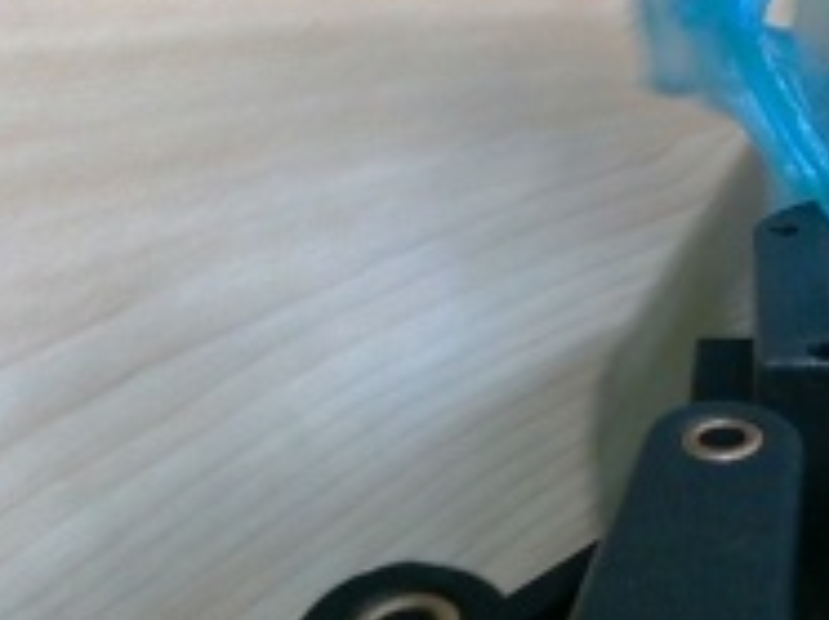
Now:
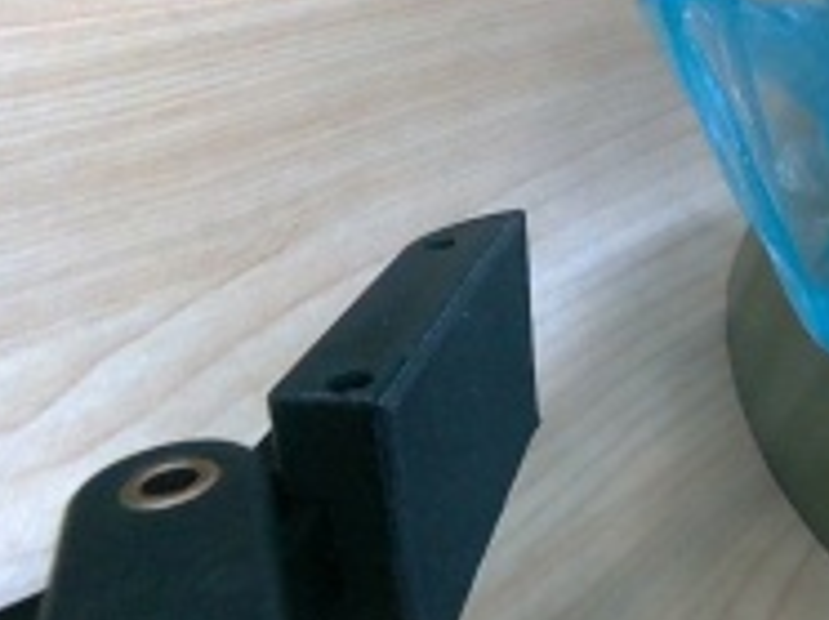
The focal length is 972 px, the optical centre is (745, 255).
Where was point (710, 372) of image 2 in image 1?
[564, 477]
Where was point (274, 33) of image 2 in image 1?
[136, 57]
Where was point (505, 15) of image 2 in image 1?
[395, 65]
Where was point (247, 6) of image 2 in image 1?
[109, 23]
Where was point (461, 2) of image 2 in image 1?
[348, 44]
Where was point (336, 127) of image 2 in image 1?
[195, 173]
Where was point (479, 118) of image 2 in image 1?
[353, 177]
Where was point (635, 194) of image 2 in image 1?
[508, 276]
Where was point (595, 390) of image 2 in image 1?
[443, 490]
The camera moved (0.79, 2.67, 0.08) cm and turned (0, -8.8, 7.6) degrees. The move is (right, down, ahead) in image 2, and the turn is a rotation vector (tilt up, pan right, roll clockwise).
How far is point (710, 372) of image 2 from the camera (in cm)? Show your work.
In image 1: (564, 477)
Lens distortion: small
Corrected for the turn = (564, 477) rotated by (0, 8.8, -7.6) degrees = (745, 486)
Disparity in y = 486 - 372 = 114 px
Pixels from centre = 486 - 255 = 231 px
Depth = (focal length * move down - pixels from centre * move ahead) / disparity = (972 * 2.67 - 231 * 0.08) / 114 = (2595.24 - 18.48) / 114 = 2576.76 / 114 = 22.6 cm
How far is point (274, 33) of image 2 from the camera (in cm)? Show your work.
In image 1: (136, 57)
Lens distortion: small
Corrected for the turn = (136, 57) rotated by (0, 8.8, -7.6) degrees = (308, 139)
Disparity in y = 139 - 33 = 106 px
Pixels from centre = 139 - 255 = -116 px
Depth = (focal length * move down - pixels from centre * move ahead) / disparity = (972 * 2.67 - (-116) * 0.08) / 106 = (2595.24 - (-9.28)) / 106 = 2604.52 / 106 = 24.6 cm
